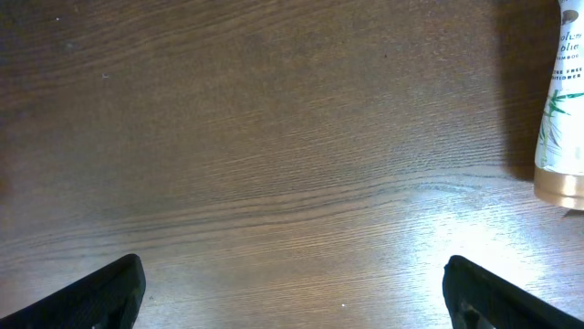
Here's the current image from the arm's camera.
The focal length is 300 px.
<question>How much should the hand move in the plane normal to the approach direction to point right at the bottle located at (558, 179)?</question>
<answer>right 19.1 centimetres / down 2.6 centimetres</answer>
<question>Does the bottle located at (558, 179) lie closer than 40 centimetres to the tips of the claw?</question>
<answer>yes</answer>
